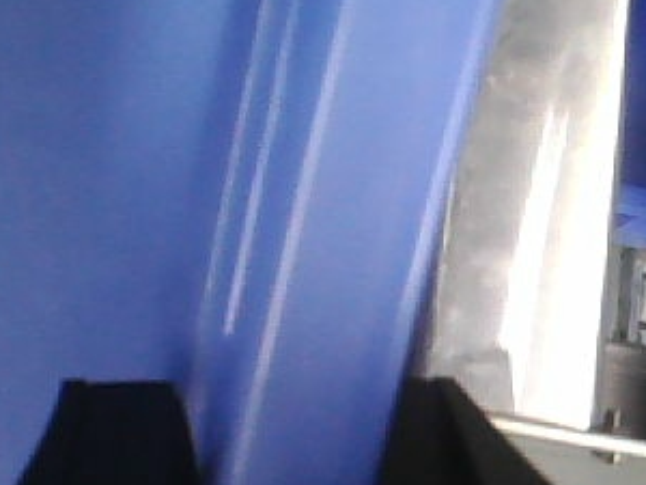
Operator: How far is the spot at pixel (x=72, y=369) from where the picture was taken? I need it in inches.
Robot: 6.6 in.
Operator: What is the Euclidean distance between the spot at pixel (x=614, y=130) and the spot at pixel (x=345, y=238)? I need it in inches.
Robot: 5.3 in.
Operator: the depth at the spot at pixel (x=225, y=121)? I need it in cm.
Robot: 16.4 cm.
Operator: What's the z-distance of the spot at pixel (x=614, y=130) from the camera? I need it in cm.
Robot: 22.3 cm.
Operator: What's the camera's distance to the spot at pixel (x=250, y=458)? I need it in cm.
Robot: 9.9 cm.
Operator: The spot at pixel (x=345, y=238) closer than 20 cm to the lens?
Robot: Yes.
